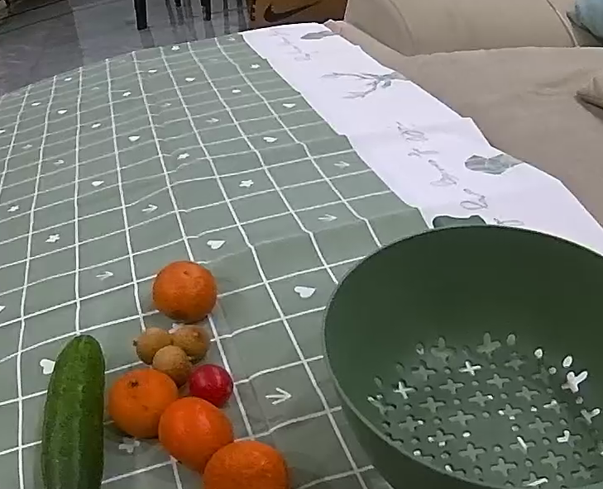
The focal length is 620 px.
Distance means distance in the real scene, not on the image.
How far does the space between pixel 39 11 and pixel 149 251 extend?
4.569 metres

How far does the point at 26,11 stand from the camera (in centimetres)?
441.5

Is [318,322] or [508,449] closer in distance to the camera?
[508,449]

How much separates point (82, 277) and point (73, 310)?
43mm

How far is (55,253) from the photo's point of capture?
55.0 centimetres

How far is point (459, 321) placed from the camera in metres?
0.395

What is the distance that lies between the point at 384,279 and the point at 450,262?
4.9 centimetres

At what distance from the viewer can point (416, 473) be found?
249 mm

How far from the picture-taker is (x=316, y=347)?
16.32 inches

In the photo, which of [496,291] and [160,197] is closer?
[496,291]

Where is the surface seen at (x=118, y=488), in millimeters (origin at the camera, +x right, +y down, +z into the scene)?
(-108, 138, 330)

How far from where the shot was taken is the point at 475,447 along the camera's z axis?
1.101 ft

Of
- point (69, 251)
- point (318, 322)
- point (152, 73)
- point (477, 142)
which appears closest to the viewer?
point (318, 322)

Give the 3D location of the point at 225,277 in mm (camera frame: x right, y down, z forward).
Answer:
(-60, 25, 489)

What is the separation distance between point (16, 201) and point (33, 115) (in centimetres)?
30.3

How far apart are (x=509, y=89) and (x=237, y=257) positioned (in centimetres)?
49.5

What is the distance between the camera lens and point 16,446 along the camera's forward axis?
362 mm

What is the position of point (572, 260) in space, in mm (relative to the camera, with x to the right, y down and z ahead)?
(169, 5, 363)

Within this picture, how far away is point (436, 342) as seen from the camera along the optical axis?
39.6 centimetres

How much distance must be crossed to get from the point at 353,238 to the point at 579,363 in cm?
21.8

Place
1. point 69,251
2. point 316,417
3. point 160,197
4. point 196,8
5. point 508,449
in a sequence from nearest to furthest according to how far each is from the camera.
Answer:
1. point 508,449
2. point 316,417
3. point 69,251
4. point 160,197
5. point 196,8

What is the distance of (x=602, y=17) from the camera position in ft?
3.330

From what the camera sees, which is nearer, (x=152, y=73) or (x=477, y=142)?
(x=477, y=142)
